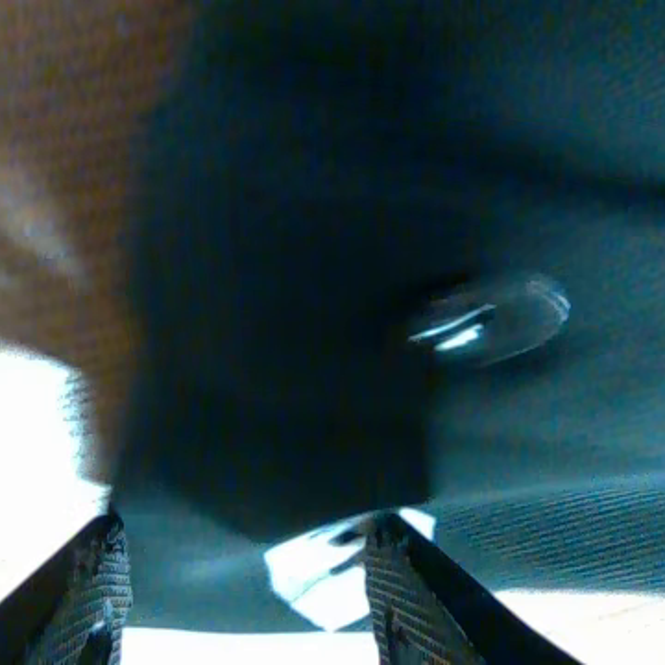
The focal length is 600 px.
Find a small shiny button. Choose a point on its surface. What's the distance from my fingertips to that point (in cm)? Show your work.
Where the fingertips would meet: at (243, 545), depth ≈ 9.5 cm
Small shiny button: at (499, 314), depth ≈ 13.5 cm
Forward = object depth − fingertip depth = 13.5 − 9.5 = 4.0 cm
Right of the fingertips ≈ 5.7 cm
Down from the fingertips ≈ -3.8 cm
Straight-line distance = √(forward² + right² + down²) = √(4.0² + 5.7² + (-3.8)²) = 7.9 cm
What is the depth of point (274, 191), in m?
0.113
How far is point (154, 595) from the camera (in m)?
0.148
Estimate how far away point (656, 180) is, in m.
0.128
